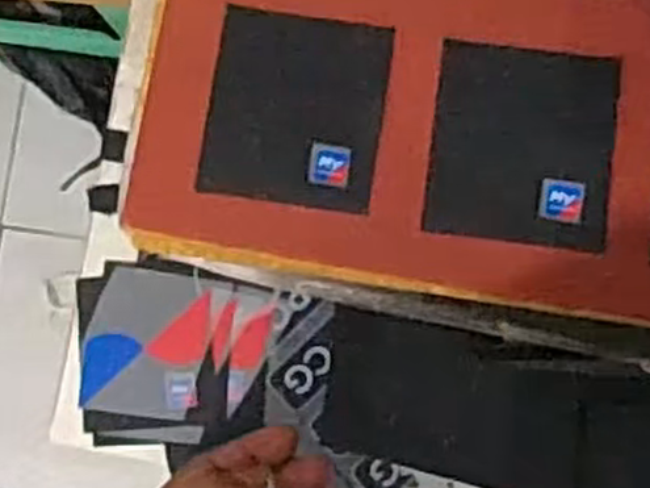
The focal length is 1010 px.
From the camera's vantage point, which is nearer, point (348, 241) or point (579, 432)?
point (348, 241)

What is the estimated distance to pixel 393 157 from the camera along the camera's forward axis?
516 millimetres

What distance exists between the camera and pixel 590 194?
1.664 feet

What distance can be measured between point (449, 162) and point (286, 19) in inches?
4.46

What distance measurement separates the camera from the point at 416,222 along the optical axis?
515 mm

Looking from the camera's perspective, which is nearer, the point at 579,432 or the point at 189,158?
the point at 189,158

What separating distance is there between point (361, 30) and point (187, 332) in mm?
240

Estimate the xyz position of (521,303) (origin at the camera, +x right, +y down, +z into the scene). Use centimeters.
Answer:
(9.9, 2.9, 51.3)

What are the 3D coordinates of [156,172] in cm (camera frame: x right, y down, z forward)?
(-8.7, -3.7, 51.3)

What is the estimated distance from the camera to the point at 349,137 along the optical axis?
1.694ft

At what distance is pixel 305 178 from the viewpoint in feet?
1.687

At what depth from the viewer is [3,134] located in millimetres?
1312

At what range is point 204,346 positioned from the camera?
65.4cm

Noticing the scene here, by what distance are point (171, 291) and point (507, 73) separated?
267 millimetres

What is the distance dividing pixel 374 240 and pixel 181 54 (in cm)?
13.9

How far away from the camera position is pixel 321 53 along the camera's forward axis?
520mm

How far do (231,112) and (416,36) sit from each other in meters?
0.104

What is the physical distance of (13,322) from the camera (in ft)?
4.301

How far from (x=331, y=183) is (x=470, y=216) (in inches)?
2.86

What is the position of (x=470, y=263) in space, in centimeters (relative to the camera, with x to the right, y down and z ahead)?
(7.4, 0.9, 51.6)
